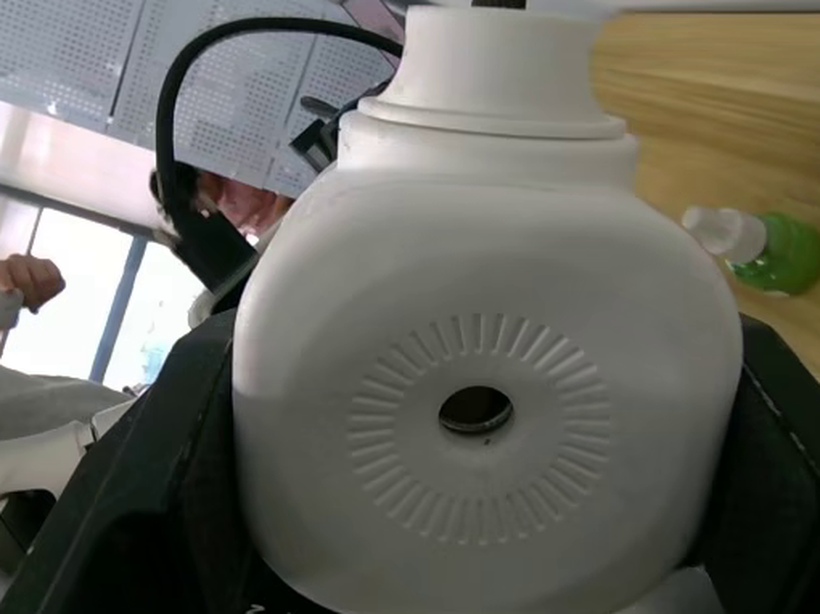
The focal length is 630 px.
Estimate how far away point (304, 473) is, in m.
0.070
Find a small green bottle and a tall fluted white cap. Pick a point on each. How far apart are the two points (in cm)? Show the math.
Small green bottle: pixel (769, 249), depth: about 32.6 cm
Tall fluted white cap: pixel (730, 233), depth: about 32.3 cm
Gap across the image: about 2.4 cm
Depth gap = 32.6 - 32.3 = 0.3 cm
Distance = sqrt(gap across the image^2 + depth gap^2) = sqrt(2.4^2 + 0.3^2) = 2.4 cm
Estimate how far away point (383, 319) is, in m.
0.065
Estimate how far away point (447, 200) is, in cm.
6.4
